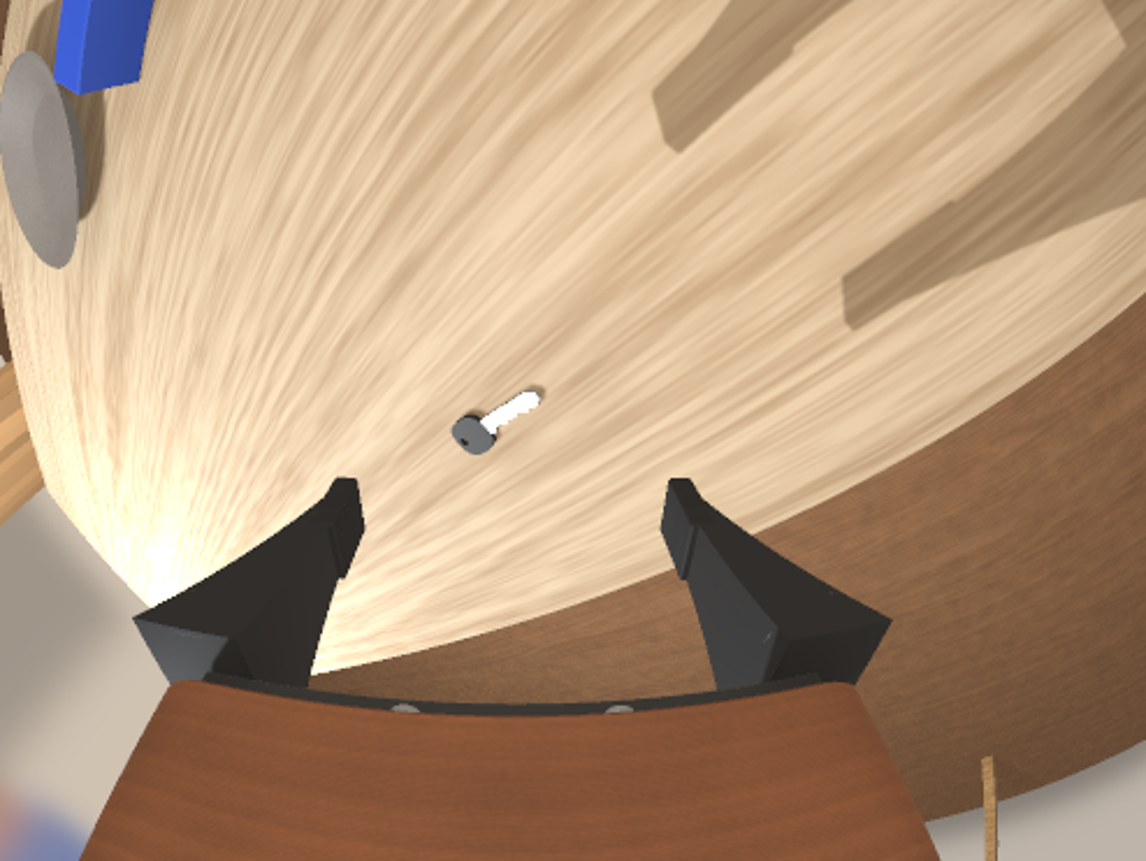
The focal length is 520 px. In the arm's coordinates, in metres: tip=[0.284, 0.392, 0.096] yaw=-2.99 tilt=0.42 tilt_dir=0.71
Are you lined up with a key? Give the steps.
Key: at (490, 423)
Going straight down, the gripper lands at: (573, 393)
Gap right in the image ≈ -0.034 m
Gap up in the image ≈ -0.022 m
Image right, in the arm's axes = (cos(yaw), sin(yaw)) = (cos(-2.99), sin(-2.99)) = (-0.989, -0.151)
Image up, in the arm's axes = (-sin(yaw), cos(yaw)) = (0.151, -0.989)
Move = gap right · image right + gap up · image up = -0.034 · (-0.989, -0.151) + (-0.022) · (0.151, -0.989) = (0.030, 0.027) m
Goal = tip + move = (0.284, 0.392) + (0.030, 0.027) = (0.314, 0.419) m
Length of the move = √(0.030² + 0.027²) = 0.040 m
Lined up (within 0.02 m)? 0.040 ≥ 0.02, so no
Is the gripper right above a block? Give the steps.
Block: at (103, 31)
Going straight down, the gripper lands at: (573, 393)
Gap right in the image ≈ -0.219 m
Gap up in the image ≈ 0.172 m
Image right, in the arm's axes = (cos(yaw), sin(yaw)) = (cos(-2.99), sin(-2.99)) = (-0.989, -0.151)
Image up, in the arm's axes = (-sin(yaw), cos(yaw)) = (0.151, -0.989)
Move = gap right · image right + gap up · image up = -0.219 · (-0.989, -0.151) + 0.172 · (0.151, -0.989) = (0.243, -0.137) m
Goal = tip + move = (0.284, 0.392) + (0.243, -0.137) = (0.527, 0.255) m
Length of the move = √(0.243² + (-0.137)²) = 0.279 m
Lined up (within 0.02 m)? 0.279 ≥ 0.02, so no
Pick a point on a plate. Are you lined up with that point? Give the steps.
Plate: at (42, 158)
Going straight down, the gripper lands at: (573, 393)
Gap right in the image ≈ -0.395 m
Gap up in the image ≈ 0.123 m
Image right, in the arm's axes = (cos(yaw), sin(yaw)) = (cos(-2.99), sin(-2.99)) = (-0.989, -0.151)
Image up, in the arm's axes = (-sin(yaw), cos(yaw)) = (0.151, -0.989)
Move = gap right · image right + gap up · image up = -0.395 · (-0.989, -0.151) + 0.123 · (0.151, -0.989) = (0.409, -0.062) m
Goal = tip + move = (0.284, 0.392) + (0.409, -0.062) = (0.693, 0.330) m
Length of the move = √(0.409² + (-0.062)²) = 0.414 m
Lined up (within 0.02 m)? 0.414 ≥ 0.02, so no
